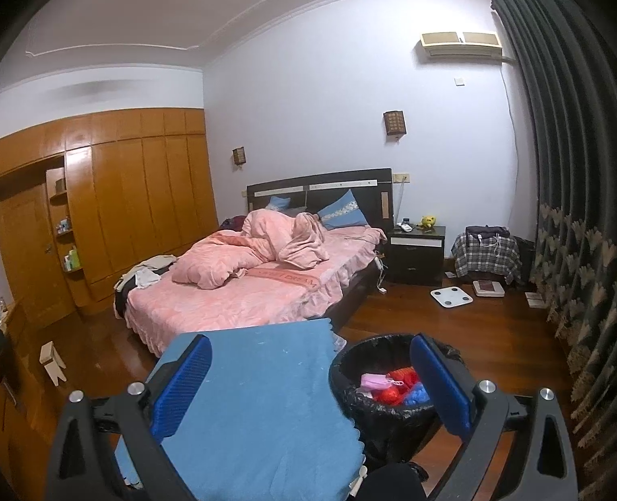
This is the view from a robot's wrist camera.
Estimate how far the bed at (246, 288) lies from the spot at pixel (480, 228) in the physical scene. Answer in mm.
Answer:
1944 mm
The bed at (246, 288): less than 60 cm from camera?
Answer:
no
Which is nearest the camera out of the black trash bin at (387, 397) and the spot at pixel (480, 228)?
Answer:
the black trash bin at (387, 397)
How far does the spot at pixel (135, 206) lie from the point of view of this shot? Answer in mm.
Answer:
2679 mm
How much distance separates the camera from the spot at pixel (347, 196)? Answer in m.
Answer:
2.431 m
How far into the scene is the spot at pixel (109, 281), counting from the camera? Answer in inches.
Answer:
94.0 in
